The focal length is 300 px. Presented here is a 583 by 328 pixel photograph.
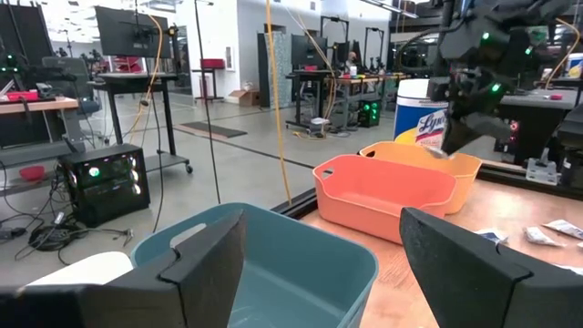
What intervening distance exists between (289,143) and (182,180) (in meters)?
1.40

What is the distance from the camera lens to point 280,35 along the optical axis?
4.09 meters

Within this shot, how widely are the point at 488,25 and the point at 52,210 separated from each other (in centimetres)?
248.7

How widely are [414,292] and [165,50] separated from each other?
8.020 feet

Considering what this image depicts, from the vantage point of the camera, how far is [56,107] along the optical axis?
4.708ft

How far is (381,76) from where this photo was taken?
4247mm

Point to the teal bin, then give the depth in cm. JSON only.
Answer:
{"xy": [274, 274], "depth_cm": 34.7}

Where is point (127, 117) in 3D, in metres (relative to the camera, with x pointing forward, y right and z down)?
(3.230, -1.831, -0.541)

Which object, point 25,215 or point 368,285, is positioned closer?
point 368,285

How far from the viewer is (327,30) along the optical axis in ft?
15.56

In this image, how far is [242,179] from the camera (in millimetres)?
2462

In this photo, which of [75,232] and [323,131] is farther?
[323,131]

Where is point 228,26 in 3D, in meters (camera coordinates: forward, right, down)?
(4.784, -1.073, -2.286)

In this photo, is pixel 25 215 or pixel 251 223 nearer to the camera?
pixel 251 223

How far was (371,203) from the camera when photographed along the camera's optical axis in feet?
1.78

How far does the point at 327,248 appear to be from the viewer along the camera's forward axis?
0.30 metres

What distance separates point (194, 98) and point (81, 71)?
120.41 inches

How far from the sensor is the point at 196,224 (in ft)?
1.07
